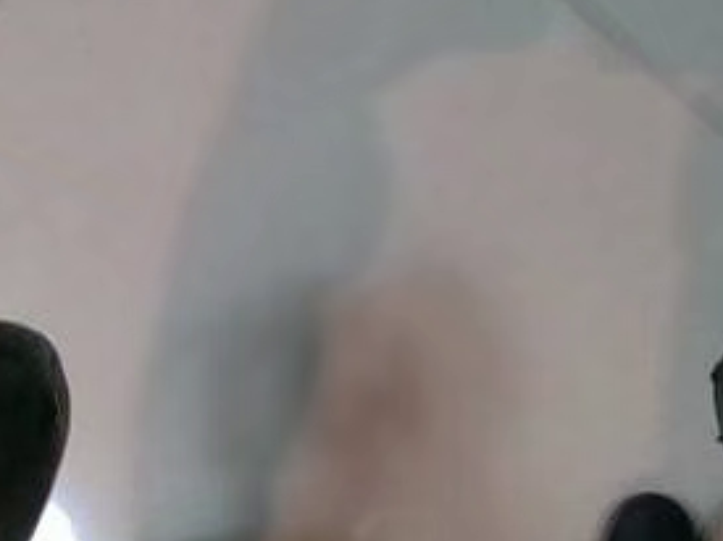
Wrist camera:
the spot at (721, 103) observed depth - 0.769 m
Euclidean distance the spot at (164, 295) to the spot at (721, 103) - 0.415 m
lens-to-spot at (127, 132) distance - 0.662 m
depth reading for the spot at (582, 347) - 0.694 m
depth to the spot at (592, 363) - 0.694 m
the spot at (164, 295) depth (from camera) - 0.649 m
